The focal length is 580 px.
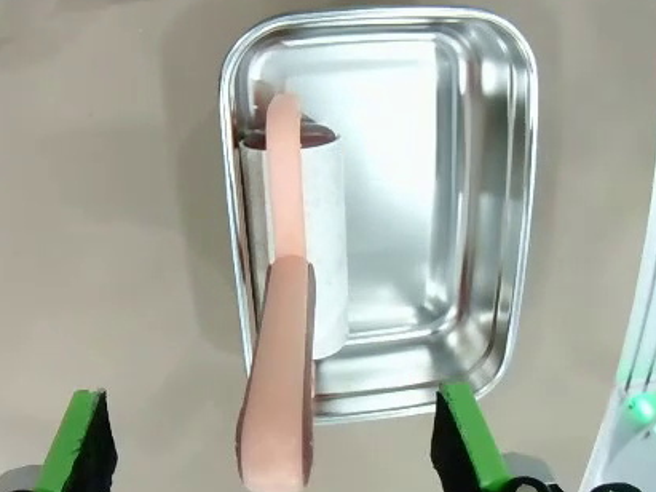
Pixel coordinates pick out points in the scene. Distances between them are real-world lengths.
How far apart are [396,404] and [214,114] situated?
0.164 metres

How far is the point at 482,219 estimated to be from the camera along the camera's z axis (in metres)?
0.281

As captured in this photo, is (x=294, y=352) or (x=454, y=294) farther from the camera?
(x=454, y=294)

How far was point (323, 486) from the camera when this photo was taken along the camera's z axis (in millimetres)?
362

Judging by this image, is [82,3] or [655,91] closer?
[82,3]

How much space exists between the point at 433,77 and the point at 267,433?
195 mm

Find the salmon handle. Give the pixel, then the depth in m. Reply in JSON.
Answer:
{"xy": [281, 329], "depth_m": 0.168}

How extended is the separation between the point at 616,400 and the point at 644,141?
38.0 centimetres

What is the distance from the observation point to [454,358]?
0.980ft

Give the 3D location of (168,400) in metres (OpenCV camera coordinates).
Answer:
(-0.091, 0.090, 0.318)

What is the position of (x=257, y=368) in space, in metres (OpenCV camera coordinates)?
(-0.018, 0.033, 0.152)

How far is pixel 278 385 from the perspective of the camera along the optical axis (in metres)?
0.144

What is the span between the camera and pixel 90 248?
0.909 feet

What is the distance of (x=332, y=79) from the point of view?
260 mm

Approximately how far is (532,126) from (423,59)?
0.066 meters

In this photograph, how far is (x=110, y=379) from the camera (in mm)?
308

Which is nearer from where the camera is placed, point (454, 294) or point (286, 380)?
point (286, 380)

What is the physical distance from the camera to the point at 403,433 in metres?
0.352
